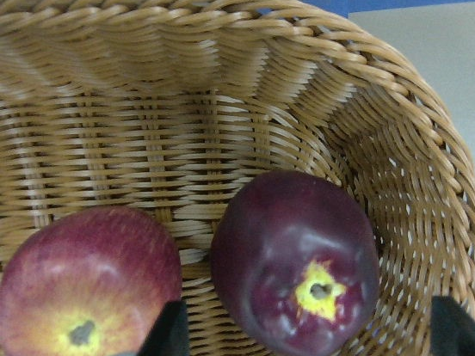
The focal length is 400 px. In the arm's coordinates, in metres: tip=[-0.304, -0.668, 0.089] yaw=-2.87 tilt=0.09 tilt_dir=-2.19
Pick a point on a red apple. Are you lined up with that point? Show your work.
Red apple: pixel (89, 283)
Spot straight below the gripper: (306, 307)
Offset right in the image ≈ -0.086 m
Offset up in the image ≈ 0.012 m
Image right, in the arm's axes = (cos(yaw), sin(yaw)) = (cos(-2.87), sin(-2.87)) = (-0.963, -0.268)
Image up, in the arm's axes = (-sin(yaw), cos(yaw)) = (0.268, -0.963)
Move = offset right × image right + offset up × image up = -0.086 × (-0.963, -0.268) + 0.012 × (0.268, -0.963) = (0.086, 0.011) m
Goal = tip + move = (-0.304, -0.668) + (0.086, 0.011) = (-0.218, -0.657) m
Distance to move = √(0.086² + 0.011²) = 0.087 m
Lined up (within 0.02 m)? 0.087 ≥ 0.02, so no
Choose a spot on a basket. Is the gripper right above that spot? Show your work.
Basket: pixel (151, 95)
Spot straight below the gripper: (306, 307)
Offset right in the image ≈ -0.075 m
Offset up in the image ≈ 0.092 m
Image right, in the arm's axes = (cos(yaw), sin(yaw)) = (cos(-2.87), sin(-2.87)) = (-0.963, -0.268)
Image up, in the arm's axes = (-sin(yaw), cos(yaw)) = (0.268, -0.963)
Move = offset right × image right + offset up × image up = -0.075 × (-0.963, -0.268) + 0.092 × (0.268, -0.963) = (0.097, -0.068) m
Goal = tip + move = (-0.304, -0.668) + (0.097, -0.068) = (-0.207, -0.736) m
Distance to move = √(0.097² + (-0.068)²) = 0.118 m
Lined up (within 0.02 m)? 0.118 ≥ 0.02, so no
